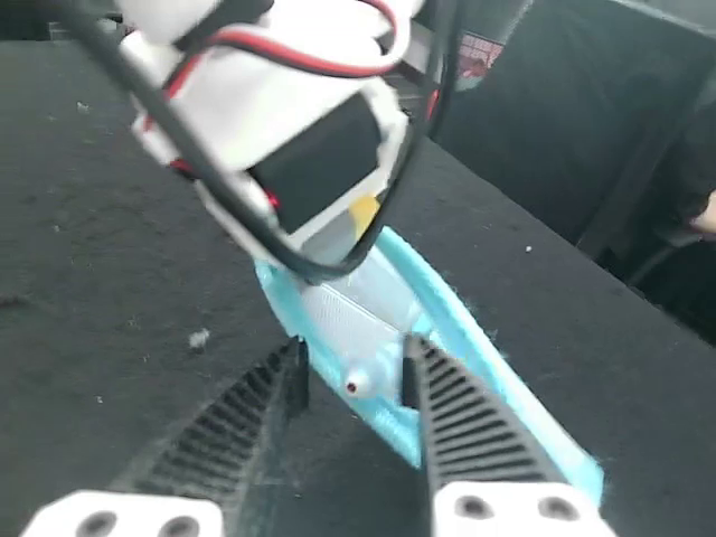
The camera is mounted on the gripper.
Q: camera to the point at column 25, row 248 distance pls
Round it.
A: 31 cm.
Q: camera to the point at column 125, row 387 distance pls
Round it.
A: 26 cm.
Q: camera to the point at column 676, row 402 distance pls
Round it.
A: 35 cm.
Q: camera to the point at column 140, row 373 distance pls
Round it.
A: 27 cm.
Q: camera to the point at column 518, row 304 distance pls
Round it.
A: 38 cm.
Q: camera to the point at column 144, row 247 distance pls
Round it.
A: 33 cm.
